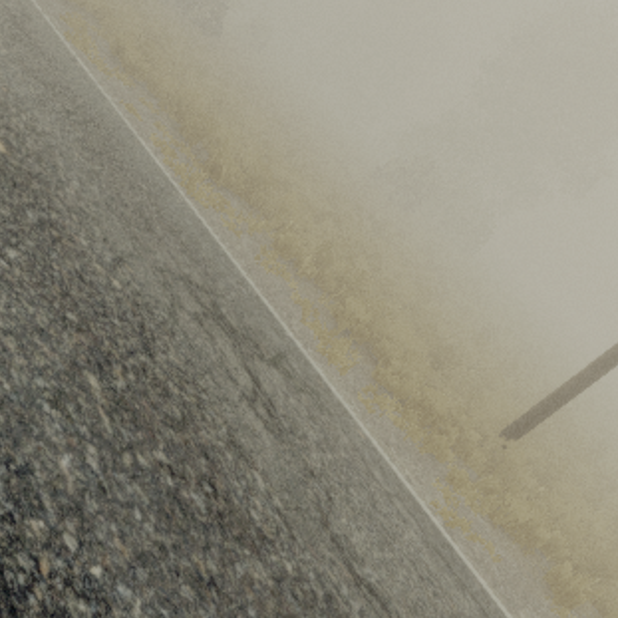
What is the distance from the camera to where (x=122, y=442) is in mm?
3813

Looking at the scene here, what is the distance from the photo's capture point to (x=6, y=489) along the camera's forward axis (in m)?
2.87

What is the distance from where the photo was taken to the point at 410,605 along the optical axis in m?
4.90

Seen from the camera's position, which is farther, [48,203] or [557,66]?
[557,66]

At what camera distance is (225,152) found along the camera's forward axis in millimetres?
12347

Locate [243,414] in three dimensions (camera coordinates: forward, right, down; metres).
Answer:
(5.32, -0.57, 0.90)

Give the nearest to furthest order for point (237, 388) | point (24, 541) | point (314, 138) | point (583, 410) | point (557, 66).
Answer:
1. point (24, 541)
2. point (237, 388)
3. point (583, 410)
4. point (314, 138)
5. point (557, 66)

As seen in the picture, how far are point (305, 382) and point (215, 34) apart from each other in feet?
90.2

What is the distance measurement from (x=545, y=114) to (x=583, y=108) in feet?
7.22

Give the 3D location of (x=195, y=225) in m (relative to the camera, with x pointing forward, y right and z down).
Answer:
(8.71, -1.57, -1.09)

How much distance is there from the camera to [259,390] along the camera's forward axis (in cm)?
596

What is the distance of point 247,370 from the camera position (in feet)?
20.1

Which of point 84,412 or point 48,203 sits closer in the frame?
point 84,412

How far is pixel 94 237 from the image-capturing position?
19.3 ft

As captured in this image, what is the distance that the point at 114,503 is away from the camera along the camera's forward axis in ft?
10.9

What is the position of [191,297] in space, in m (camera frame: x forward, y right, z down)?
(6.51, -1.22, -0.11)

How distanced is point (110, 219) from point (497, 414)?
8.67m

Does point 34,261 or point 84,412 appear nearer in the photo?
point 84,412

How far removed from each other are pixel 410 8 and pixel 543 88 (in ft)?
114

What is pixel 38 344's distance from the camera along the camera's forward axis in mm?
3974

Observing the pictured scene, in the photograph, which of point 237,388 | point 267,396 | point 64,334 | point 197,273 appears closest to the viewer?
point 64,334
